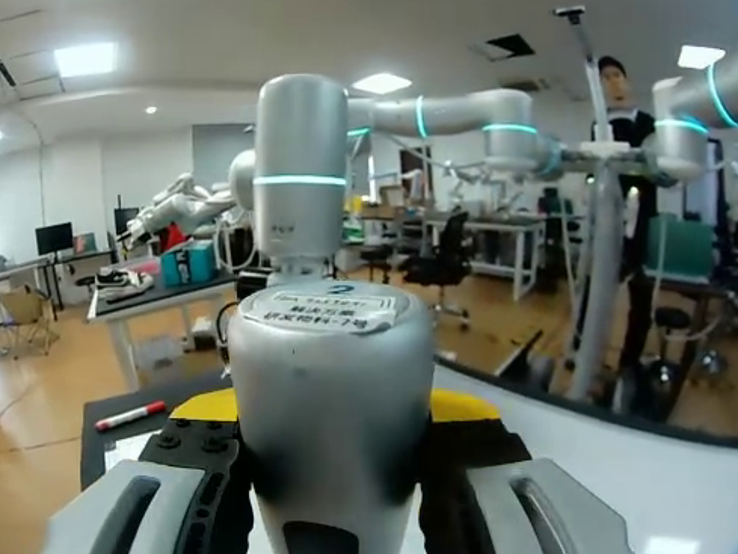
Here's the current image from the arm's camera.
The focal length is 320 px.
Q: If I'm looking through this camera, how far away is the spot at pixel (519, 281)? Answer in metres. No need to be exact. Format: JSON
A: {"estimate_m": 3.0}
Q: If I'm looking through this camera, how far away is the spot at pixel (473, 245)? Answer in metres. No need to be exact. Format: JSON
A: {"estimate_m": 4.0}
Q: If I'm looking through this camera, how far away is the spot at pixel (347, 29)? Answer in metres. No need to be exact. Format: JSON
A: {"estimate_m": 2.3}
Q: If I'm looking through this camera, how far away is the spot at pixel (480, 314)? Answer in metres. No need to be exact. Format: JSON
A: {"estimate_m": 2.7}
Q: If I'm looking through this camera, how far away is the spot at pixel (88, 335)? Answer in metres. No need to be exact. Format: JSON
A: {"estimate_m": 2.3}
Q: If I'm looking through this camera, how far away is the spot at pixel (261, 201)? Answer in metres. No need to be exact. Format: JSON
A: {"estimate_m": 0.3}
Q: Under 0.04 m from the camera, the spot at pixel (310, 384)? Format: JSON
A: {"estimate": false}
